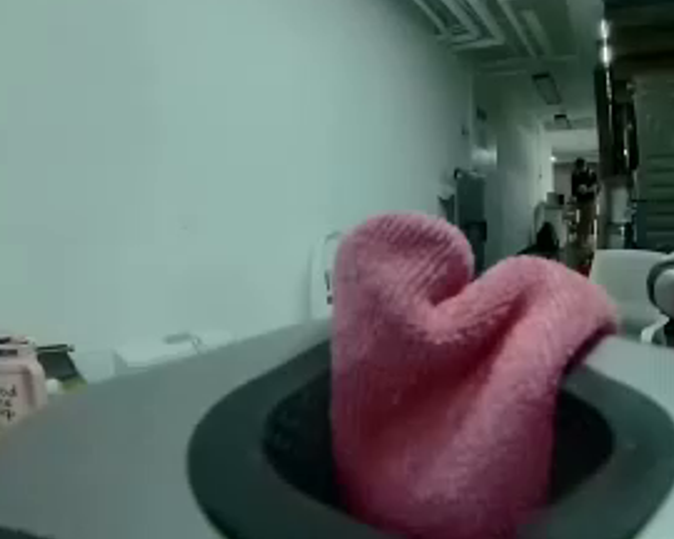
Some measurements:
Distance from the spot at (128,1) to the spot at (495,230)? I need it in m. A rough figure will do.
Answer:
Approximately 4.22 metres
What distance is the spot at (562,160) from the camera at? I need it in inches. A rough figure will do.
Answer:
Approximately 224 inches
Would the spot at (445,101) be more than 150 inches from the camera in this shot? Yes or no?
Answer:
No
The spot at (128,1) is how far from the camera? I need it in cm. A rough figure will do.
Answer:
Approximately 97 centimetres
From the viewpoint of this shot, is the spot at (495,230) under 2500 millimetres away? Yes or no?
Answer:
No
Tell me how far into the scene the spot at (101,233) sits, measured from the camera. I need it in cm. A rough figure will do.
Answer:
Approximately 114 centimetres
